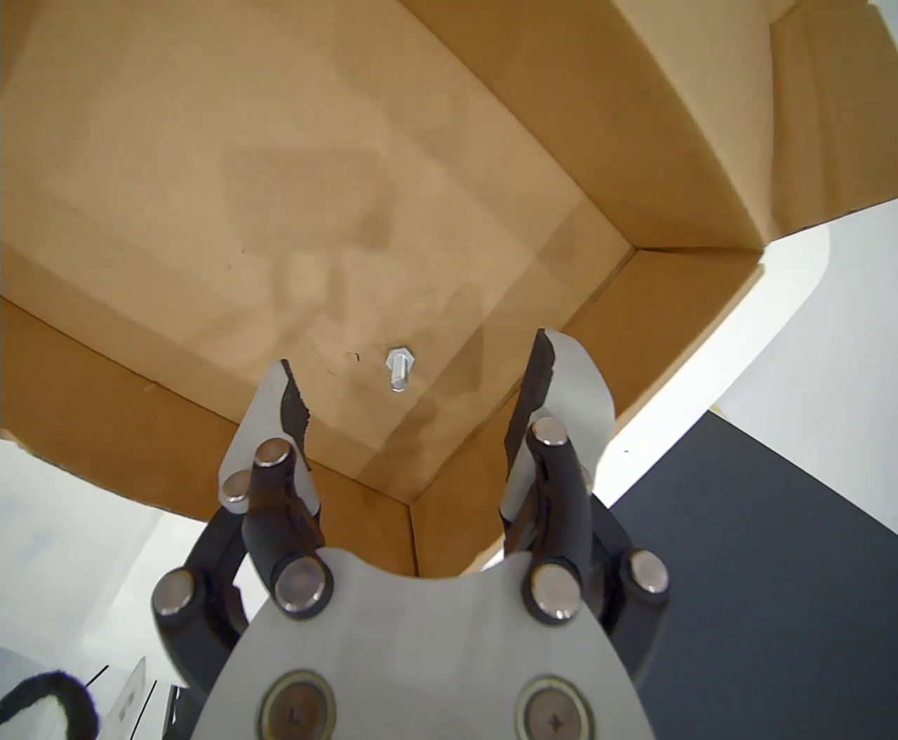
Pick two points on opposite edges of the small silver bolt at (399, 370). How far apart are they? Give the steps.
Actual size ≈ 2.3 cm
Edges: (399, 347), (399, 392)
Size in the image = 392 − 347 = 45 px
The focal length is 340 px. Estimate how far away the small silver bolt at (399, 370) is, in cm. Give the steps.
Depth = focal length × actual size ÷ size in the image = 340 × 2.3 ÷ 45 = 17.4 cm
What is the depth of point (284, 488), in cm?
7.8
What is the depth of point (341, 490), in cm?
18.9
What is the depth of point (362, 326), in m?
0.17
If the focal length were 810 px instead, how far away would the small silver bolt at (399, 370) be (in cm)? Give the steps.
Depth = focal length × actual size ÷ size in the image = 810 × 2.3 ÷ 45 = 41.4 cm
